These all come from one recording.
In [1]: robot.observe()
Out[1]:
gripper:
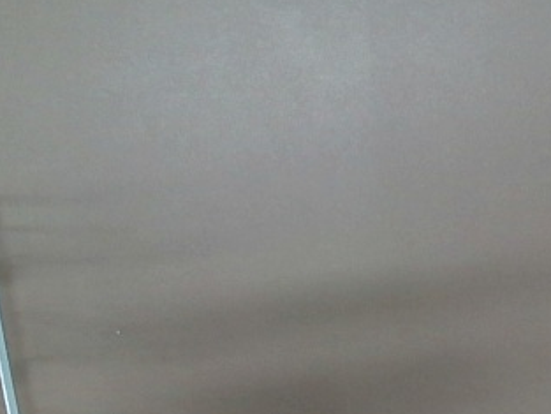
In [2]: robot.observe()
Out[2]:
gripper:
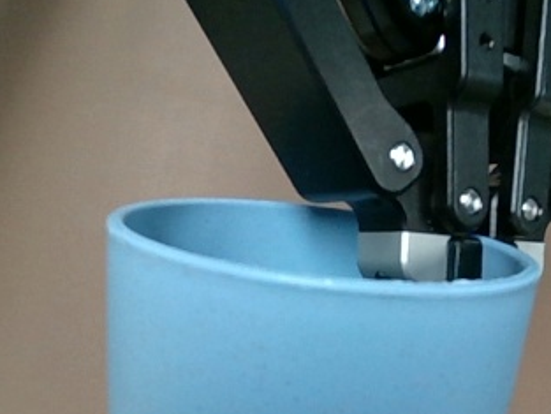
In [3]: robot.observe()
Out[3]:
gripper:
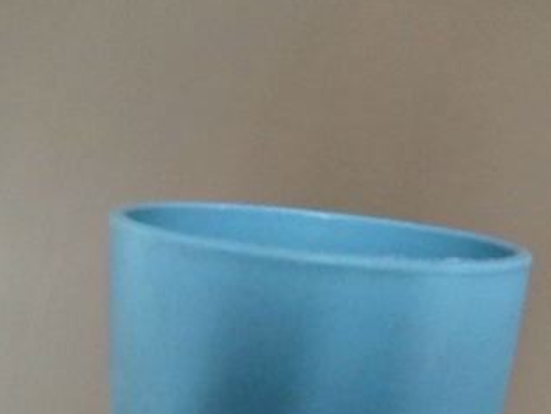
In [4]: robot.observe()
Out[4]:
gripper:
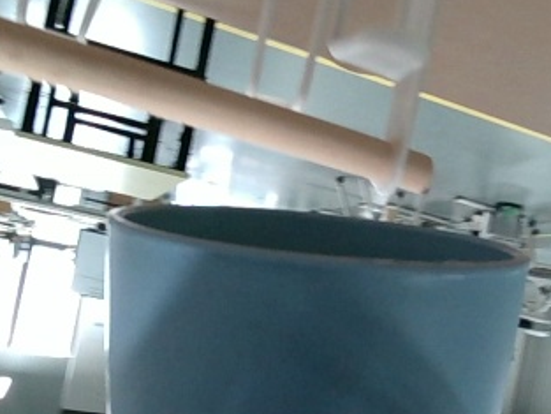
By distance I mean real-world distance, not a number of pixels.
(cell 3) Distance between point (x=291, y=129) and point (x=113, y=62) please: ~14.7 cm
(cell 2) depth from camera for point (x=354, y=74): ~13.0 cm
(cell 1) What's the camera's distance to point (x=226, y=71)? ~53.7 cm
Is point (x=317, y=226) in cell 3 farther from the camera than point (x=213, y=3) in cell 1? No
